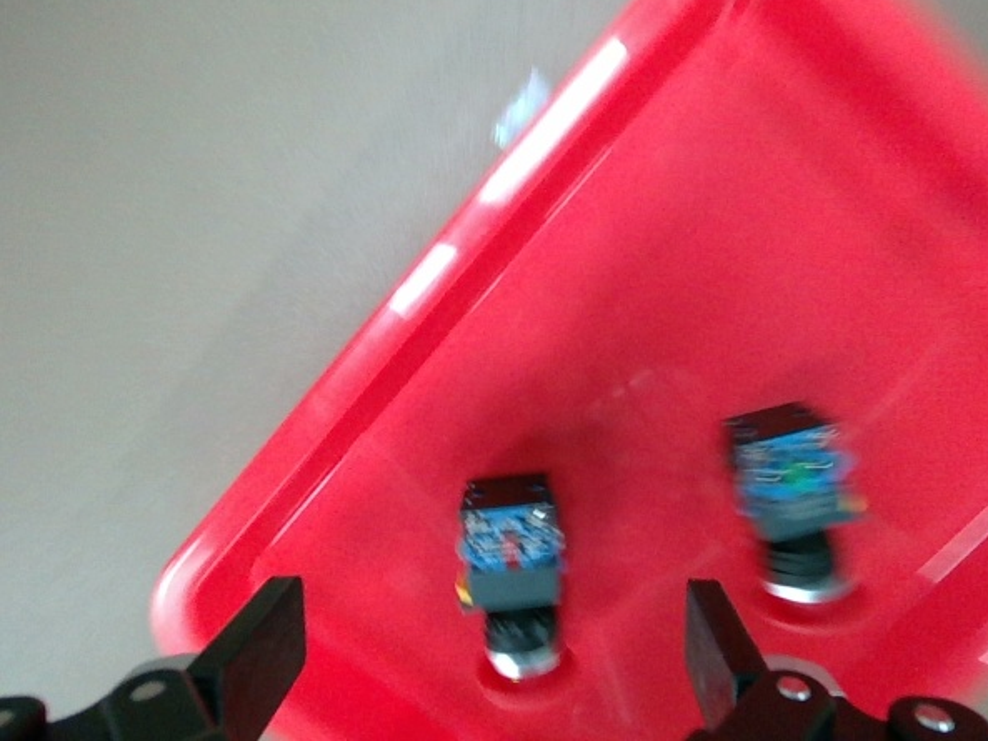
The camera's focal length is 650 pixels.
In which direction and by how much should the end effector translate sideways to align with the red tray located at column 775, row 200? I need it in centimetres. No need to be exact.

right 9 cm

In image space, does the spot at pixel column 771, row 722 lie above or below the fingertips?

below

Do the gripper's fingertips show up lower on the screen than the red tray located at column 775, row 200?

yes

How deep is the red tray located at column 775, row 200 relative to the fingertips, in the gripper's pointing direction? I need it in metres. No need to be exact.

around 0.08 m

